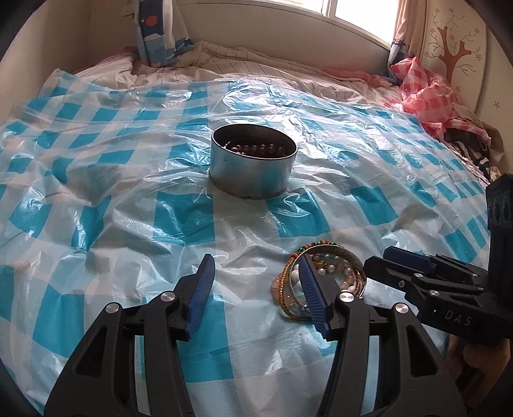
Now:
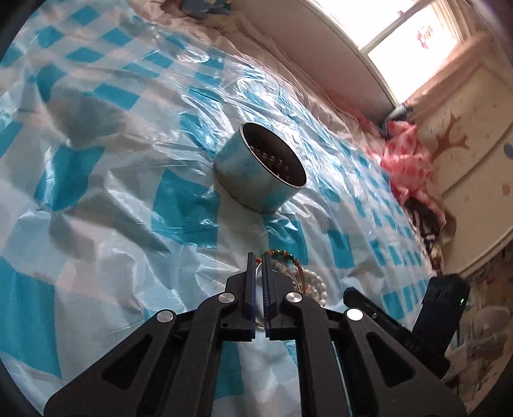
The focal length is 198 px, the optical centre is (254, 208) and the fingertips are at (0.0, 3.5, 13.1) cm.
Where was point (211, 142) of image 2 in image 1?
[203, 158]
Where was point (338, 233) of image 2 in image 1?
[365, 188]
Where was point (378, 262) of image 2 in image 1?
[424, 203]
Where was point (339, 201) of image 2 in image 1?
[357, 158]
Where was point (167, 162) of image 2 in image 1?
[158, 186]
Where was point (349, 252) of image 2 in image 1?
[387, 204]
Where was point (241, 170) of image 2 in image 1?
[224, 167]
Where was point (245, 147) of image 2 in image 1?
[219, 148]
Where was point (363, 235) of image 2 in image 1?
[396, 181]
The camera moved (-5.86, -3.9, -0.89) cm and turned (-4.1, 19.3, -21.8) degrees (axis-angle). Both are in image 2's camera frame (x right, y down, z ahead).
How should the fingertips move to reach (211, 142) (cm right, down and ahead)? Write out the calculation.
In image 1: (203, 158)
Lens distortion: small
Corrected for the turn = (203, 158) rotated by (4.1, -19.3, 21.8) degrees = (152, 102)
Disparity in x = 152 − 211 = -59 px
Pixels from centre = 152 − 254 = -102 px
Depth = (focal length × move right − pixels from centre × move ahead) / disparity = (198 × (-5.86) − (-102) × (-0.89)) / (-59) = (-1160.28 − 90.78) / (-59) = -1251.06 / (-59) = 21.2 cm
Right of the camera ≈ -4.9 cm
Down from the camera ≈ -7.5 cm
From the fingertips = (right, down, depth) − fingertips = (-4.9, -7.5, 21.2) − (0.0, 3.5, 13.1) = (-4.9, -11.0, 8.1) cm
Between the fingers? no
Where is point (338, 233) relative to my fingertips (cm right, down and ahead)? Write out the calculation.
In image 1: (365, 188)
Lens distortion: too large to triangulate
Depth ≈ 27.3 cm
Right of the camera ≈ 12.4 cm
Down from the camera ≈ 3.7 cm
From the fingertips = (right, down, depth) − fingertips = (12.4, 3.7, 27.3) − (0.0, 3.5, 13.1) = (12.4, 0.2, 14.2) cm
Between the fingers? no
